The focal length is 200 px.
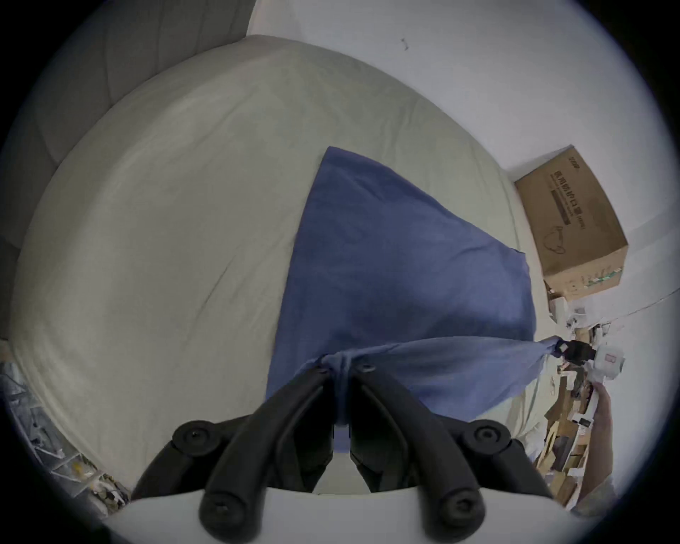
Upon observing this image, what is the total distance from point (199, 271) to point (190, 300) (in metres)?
0.026

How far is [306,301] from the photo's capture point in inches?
6.79

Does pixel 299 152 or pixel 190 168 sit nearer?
pixel 190 168

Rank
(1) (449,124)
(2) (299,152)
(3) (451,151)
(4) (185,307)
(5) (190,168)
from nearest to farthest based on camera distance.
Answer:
1. (4) (185,307)
2. (5) (190,168)
3. (2) (299,152)
4. (3) (451,151)
5. (1) (449,124)

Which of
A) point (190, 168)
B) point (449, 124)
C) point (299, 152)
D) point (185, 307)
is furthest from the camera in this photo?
point (449, 124)

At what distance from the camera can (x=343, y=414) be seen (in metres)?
0.088

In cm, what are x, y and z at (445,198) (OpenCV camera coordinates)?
(19.2, -13.6, 31.9)

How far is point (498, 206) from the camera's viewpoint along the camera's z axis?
0.462m

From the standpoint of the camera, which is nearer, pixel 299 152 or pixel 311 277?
pixel 311 277

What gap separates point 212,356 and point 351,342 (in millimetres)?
121

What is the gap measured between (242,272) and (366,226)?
140 millimetres

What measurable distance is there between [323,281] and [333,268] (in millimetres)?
16

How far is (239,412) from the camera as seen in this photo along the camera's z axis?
123 mm

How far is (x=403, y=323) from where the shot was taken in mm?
207

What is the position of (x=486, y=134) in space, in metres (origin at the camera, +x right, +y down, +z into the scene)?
(0.688, -0.654, 0.628)

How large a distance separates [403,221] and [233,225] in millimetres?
200

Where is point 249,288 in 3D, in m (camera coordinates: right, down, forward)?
(-0.076, 0.013, 0.156)

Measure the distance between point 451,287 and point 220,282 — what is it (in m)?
0.279

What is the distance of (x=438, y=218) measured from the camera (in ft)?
0.944

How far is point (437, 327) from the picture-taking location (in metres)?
0.226

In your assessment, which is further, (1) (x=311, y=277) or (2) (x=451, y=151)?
(2) (x=451, y=151)

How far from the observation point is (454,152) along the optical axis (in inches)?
17.24

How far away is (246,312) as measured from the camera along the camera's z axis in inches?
5.90
